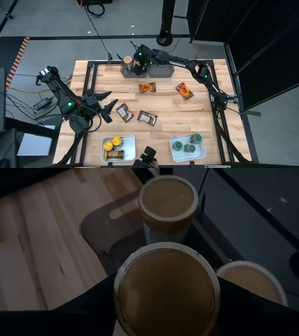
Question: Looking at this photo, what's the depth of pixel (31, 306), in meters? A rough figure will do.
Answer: 0.23 metres.

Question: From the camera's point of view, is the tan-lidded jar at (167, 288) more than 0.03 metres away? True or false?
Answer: True.

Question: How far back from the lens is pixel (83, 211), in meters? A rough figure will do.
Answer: 0.29 metres.

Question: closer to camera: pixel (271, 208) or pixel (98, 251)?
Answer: Pixel (98, 251).

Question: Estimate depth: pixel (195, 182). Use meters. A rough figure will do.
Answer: 1.39 metres.

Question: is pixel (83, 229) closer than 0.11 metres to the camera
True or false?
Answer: False.

